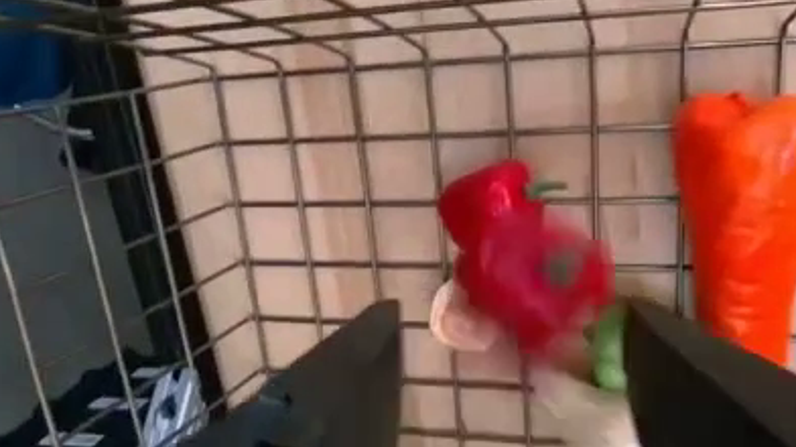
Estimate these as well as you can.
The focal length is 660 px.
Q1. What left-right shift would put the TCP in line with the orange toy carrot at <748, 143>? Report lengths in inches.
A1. It comes to 2.9 inches to the right.

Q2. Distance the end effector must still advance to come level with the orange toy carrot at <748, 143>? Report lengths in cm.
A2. 8.6 centimetres along the approach axis.

